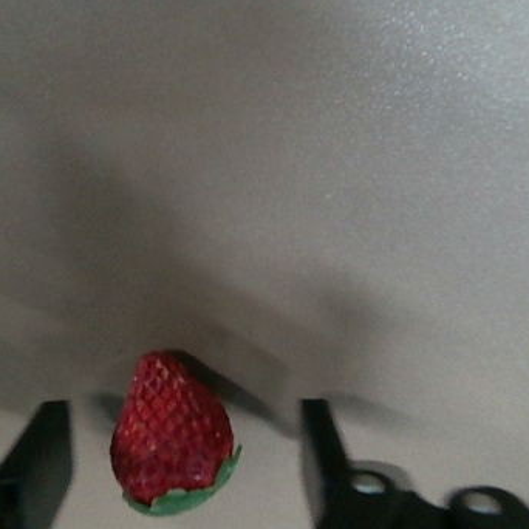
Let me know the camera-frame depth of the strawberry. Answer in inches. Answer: 5.4 inches.
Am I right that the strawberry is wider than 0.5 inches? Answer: Yes.
